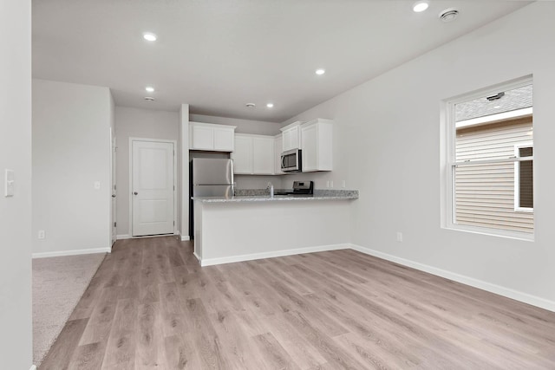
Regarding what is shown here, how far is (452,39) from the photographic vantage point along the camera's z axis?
3094 mm

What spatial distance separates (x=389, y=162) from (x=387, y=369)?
2.85m

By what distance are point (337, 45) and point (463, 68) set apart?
135 centimetres

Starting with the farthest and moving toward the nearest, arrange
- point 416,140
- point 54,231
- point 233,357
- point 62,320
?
point 54,231
point 416,140
point 62,320
point 233,357

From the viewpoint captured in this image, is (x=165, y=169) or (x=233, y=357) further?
(x=165, y=169)

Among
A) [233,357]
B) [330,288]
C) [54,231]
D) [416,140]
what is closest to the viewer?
[233,357]

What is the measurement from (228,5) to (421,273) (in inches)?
137

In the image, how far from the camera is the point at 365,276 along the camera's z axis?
3287mm

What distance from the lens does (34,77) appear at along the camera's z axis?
13.6 feet

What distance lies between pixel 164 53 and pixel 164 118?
2907 millimetres

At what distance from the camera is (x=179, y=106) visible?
565 cm

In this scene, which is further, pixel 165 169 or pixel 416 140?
pixel 165 169

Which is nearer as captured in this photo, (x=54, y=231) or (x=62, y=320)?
(x=62, y=320)

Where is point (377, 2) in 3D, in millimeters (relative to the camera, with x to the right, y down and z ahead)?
(855, -1563, 2451)

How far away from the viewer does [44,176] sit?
4289 millimetres

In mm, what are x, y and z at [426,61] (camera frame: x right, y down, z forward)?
(1775, -1480, 3426)

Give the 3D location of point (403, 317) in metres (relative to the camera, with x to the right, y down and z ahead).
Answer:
(1.00, 1.05, 2.27)

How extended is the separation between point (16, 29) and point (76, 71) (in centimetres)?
307

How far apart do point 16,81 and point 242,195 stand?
542 centimetres

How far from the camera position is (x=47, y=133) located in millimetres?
4293

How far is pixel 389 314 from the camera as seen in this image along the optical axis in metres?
2.34

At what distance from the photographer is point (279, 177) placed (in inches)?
289

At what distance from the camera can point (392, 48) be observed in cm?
328
